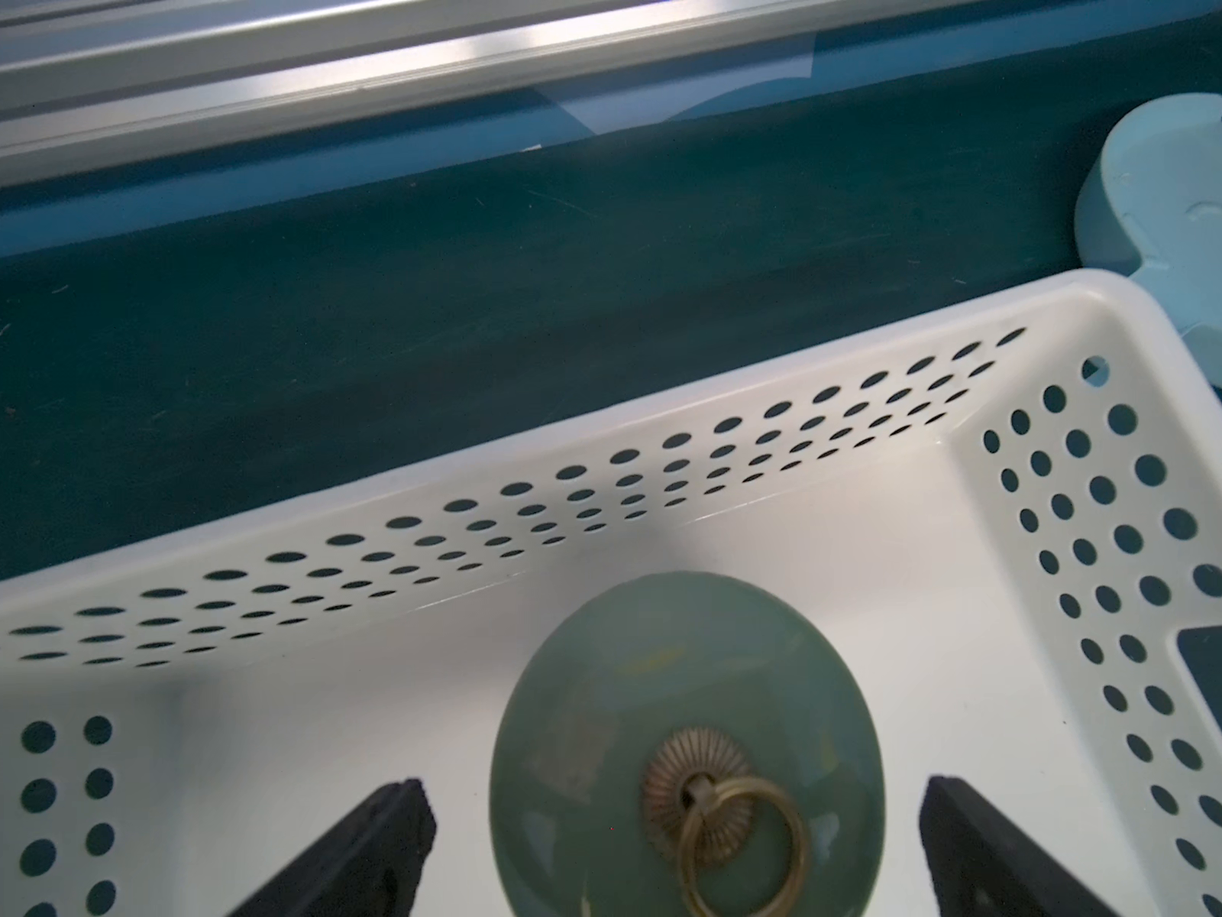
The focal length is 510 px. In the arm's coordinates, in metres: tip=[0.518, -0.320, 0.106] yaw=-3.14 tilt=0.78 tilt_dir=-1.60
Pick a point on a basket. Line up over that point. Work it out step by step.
Basket: pixel (201, 682)
Going straight down, the gripper lands at: (677, 788)
Gap right in the picture ≈ -0.164 m
Gap up in the picture ≈ 0.017 m
Picture right, in the arm's axes = (cos(yaw), sin(yaw)) = (cos(-3.14), sin(-3.14)) = (-1.000, -0.002)
Picture up, in the arm's axes = (-sin(yaw), cos(yaw)) = (0.002, -1.000)
Move = gap right * picture right + gap up * picture up = -0.164 * (-1.000, -0.002) + 0.017 * (0.002, -1.000) = (0.164, -0.017) m
Goal = tip + move = (0.518, -0.320) + (0.164, -0.017) = (0.682, -0.337) m
Distance to move = sqrt(0.164^2 + (-0.017)^2) = 0.165 m
Lined up before moving (within 0.02 m)? 0.165 >= 0.02, so no
